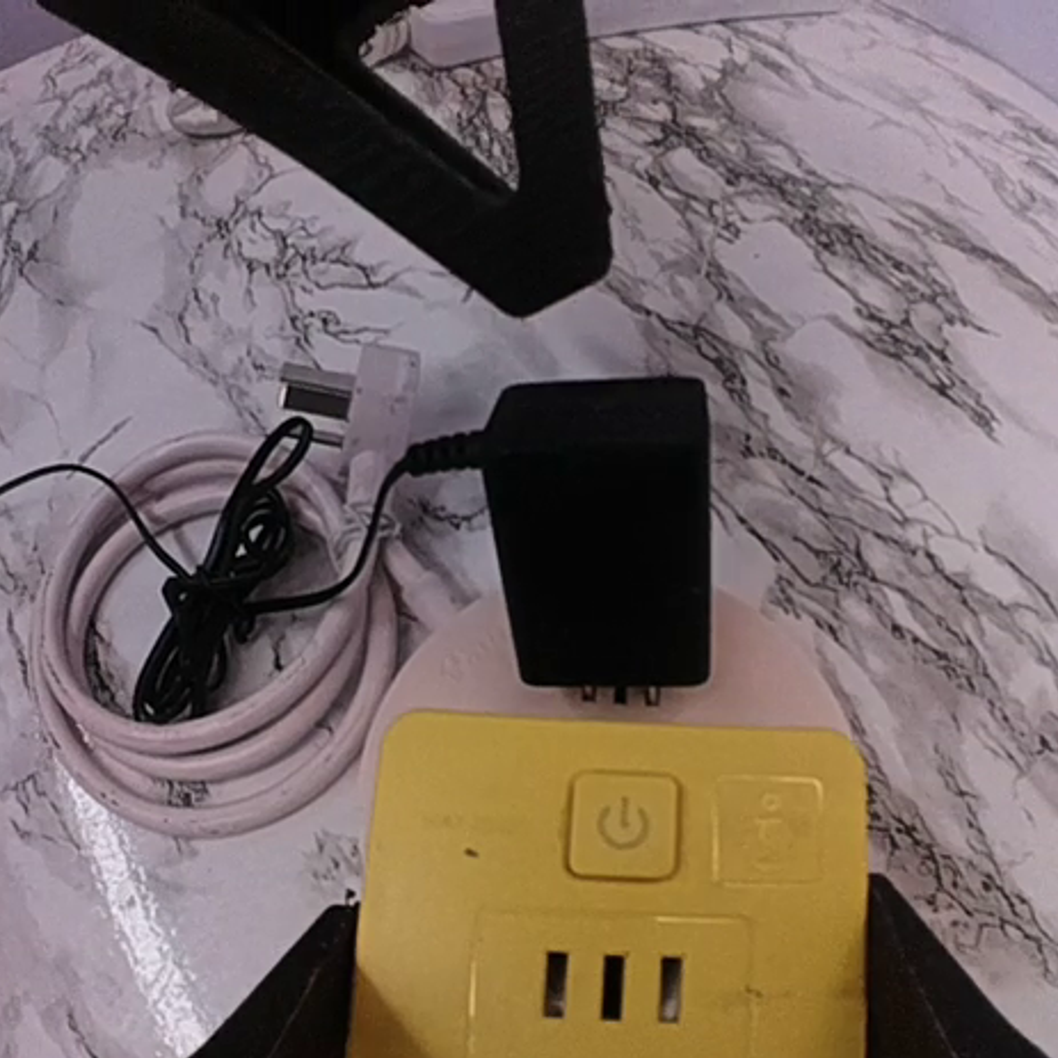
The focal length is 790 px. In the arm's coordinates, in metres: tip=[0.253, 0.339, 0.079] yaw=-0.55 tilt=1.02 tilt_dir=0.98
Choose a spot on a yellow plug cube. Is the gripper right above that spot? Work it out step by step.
Yellow plug cube: pixel (618, 908)
Spot straight below the gripper: (584, 941)
Offset right in the image ≈ 0.002 m
Offset up in the image ≈ 0.002 m
Image right, in the arm's axes = (cos(yaw), sin(yaw)) = (cos(-0.55), sin(-0.55)) = (0.853, -0.523)
Image up, in the arm's axes = (-sin(yaw), cos(yaw)) = (0.523, 0.853)
Move = offset right * image right + offset up * image up = 0.002 * (0.853, -0.523) + 0.002 * (0.523, 0.853) = (0.003, 0.001) m
New position = tip + move = (0.253, 0.339) + (0.003, 0.001) = (0.256, 0.340) m
Length of the move = sqrt(0.003^2 + 0.001^2) = 0.003 m
Lined up (within 0.02 m)? 0.003 < 0.02, so yes
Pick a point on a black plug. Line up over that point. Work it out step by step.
Black plug: pixel (597, 467)
Spot straight below the gripper: (584, 941)
Offset right in the image ≈ 0.001 m
Offset up in the image ≈ 0.064 m
Image right, in the arm's axes = (cos(yaw), sin(yaw)) = (cos(-0.55), sin(-0.55)) = (0.853, -0.523)
Image up, in the arm's axes = (-sin(yaw), cos(yaw)) = (0.523, 0.853)
Move = offset right * image right + offset up * image up = 0.001 * (0.853, -0.523) + 0.064 * (0.523, 0.853) = (0.034, 0.054) m
New position = tip + move = (0.253, 0.339) + (0.034, 0.054) = (0.287, 0.393) m
Length of the move = sqrt(0.034^2 + 0.054^2) = 0.064 m
Lined up already (within 0.02 m)? 0.064 >= 0.02, so no
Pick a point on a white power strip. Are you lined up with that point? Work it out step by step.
White power strip: pixel (453, 33)
Spot straight below the gripper: (584, 941)
Offset right in the image ≈ -0.057 m
Offset up in the image ≈ 0.382 m
Image right, in the arm's axes = (cos(yaw), sin(yaw)) = (cos(-0.55), sin(-0.55)) = (0.853, -0.523)
Image up, in the arm's axes = (-sin(yaw), cos(yaw)) = (0.523, 0.853)
Move = offset right * image right + offset up * image up = -0.057 * (0.853, -0.523) + 0.382 * (0.523, 0.853) = (0.151, 0.356) m
New position = tip + move = (0.253, 0.339) + (0.151, 0.356) = (0.404, 0.695) m
Length of the move = sqrt(0.151^2 + 0.356^2) = 0.387 m
Lined up (within 0.02 m)? 0.387 >= 0.02, so no
